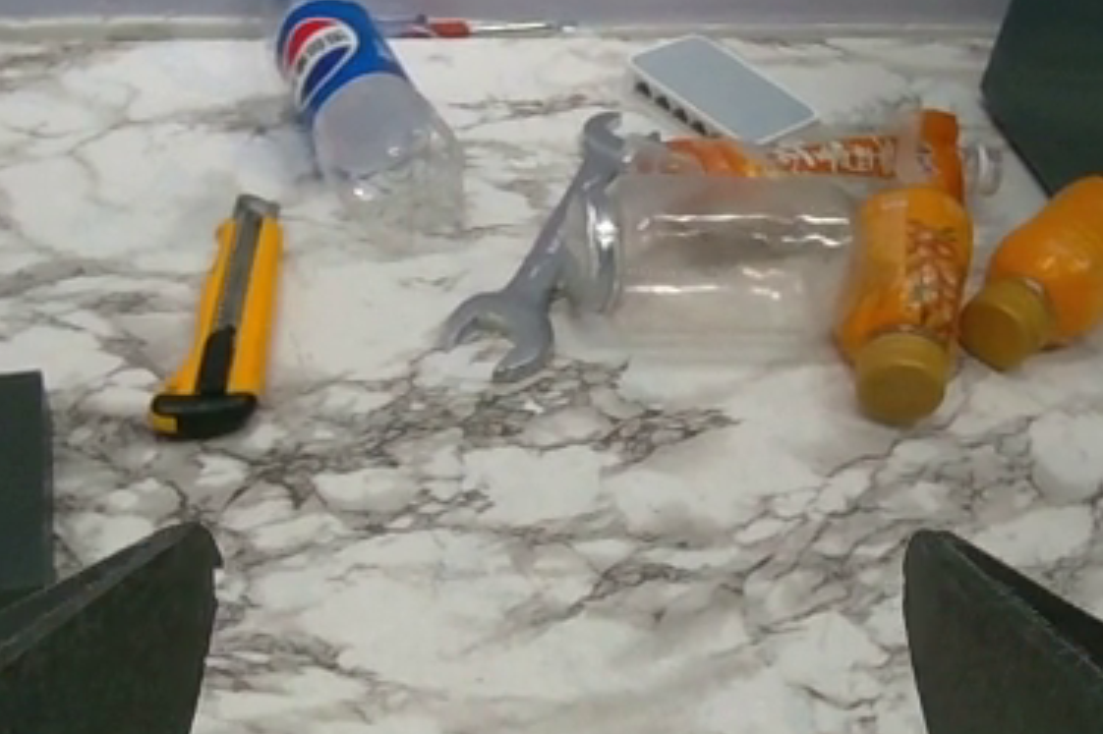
> Placing a thin print of this photo face down on a lightbox and looking down through the paper, which side would the cap @ (x=1004, y=328) appear on: left or right?
A) left
B) right
A)
> Would lifting the bottle @ (x=1089, y=249) straight up in the picture leave it on the right side of the image?
A) no
B) yes
B)
> Which edge of the photo, right or left, is the cap @ (x=1004, y=328) farther from?
A) left
B) right
A)
